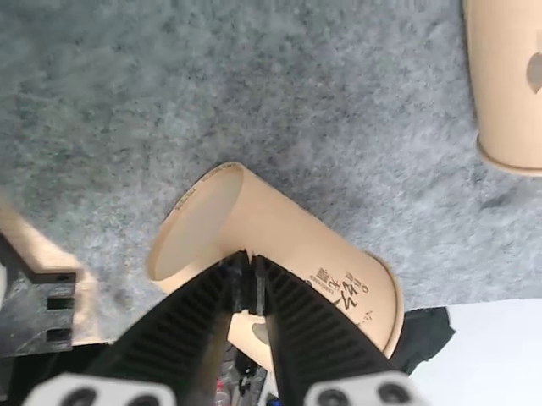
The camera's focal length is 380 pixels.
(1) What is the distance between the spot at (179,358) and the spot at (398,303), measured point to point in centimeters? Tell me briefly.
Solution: I get 10.7 centimeters.
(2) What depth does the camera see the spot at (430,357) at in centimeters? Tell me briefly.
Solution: It's about 73.3 centimeters away.
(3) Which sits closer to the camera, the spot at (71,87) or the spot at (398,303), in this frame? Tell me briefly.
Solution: The spot at (71,87) is nearer the lens.
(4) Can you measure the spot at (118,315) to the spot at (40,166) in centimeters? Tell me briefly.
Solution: Just about 7.7 centimeters.
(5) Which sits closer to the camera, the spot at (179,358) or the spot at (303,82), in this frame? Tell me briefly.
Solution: Pretty sure it's the spot at (179,358).
